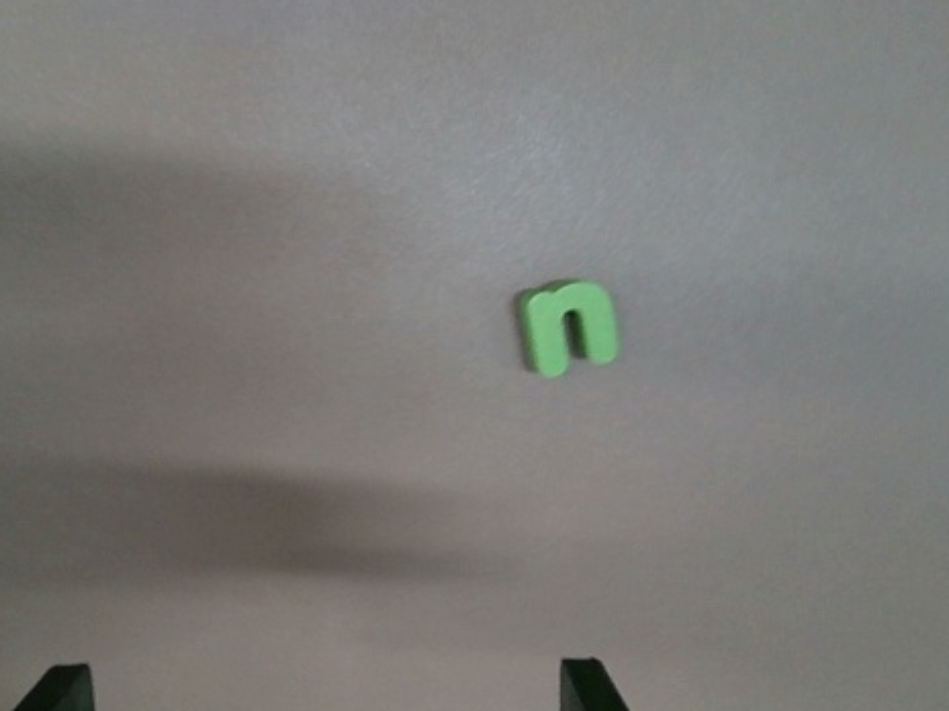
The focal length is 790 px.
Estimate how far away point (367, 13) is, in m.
0.201
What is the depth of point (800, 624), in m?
0.253
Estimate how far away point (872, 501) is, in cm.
24.6
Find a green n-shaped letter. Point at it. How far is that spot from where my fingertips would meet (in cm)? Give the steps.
Where the fingertips would meet: at (328, 673), depth ≈ 16.4 cm
Green n-shaped letter: at (569, 301), depth ≈ 21.5 cm
Forward = object depth − fingertip depth = 21.5 − 16.4 = 5.1 cm
Right of the fingertips ≈ 6.2 cm
Down from the fingertips ≈ -8.3 cm
Straight-line distance = √(forward² + right² + down²) = √(5.1² + 6.2² + (-8.3)²) = 11.5 cm
